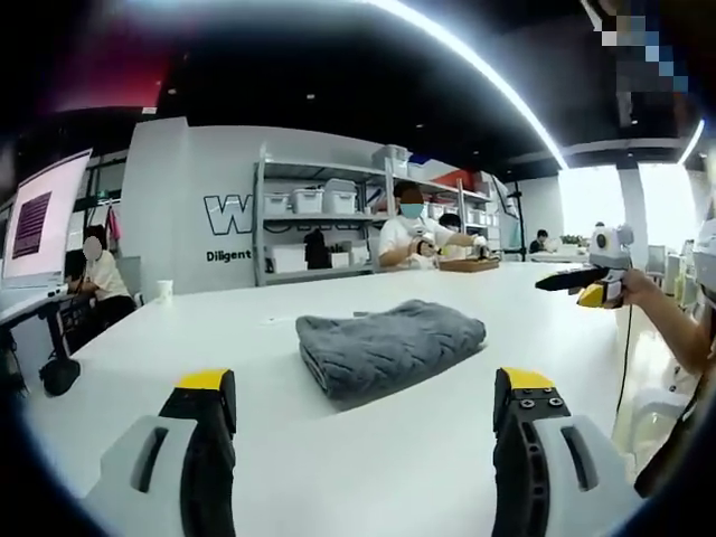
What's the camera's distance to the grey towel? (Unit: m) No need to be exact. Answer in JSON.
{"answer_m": 0.3}
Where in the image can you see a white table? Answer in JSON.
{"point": [336, 470]}
